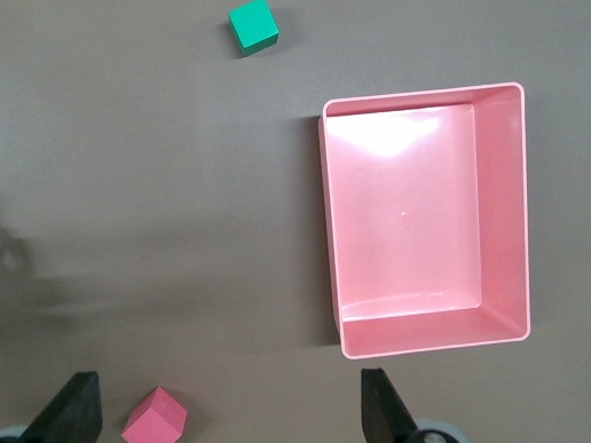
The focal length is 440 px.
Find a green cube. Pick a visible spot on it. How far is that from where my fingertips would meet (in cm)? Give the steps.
Where the fingertips would meet: pixel (231, 376), depth ≈ 16.4 cm
Green cube: pixel (251, 21), depth ≈ 54.5 cm
Ahead = object depth − fingertip depth = 54.5 − 16.4 = 38.1 cm
Right of the fingertips ≈ 0.0 cm
Down from the fingertips ≈ -29.9 cm
Distance = √(ahead² + right² + down²) = √(38.1² + 0.0² + (-29.9)²) = 48.4 cm
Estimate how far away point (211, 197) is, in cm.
62.5
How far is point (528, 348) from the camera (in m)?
0.666
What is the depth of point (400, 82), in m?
0.608
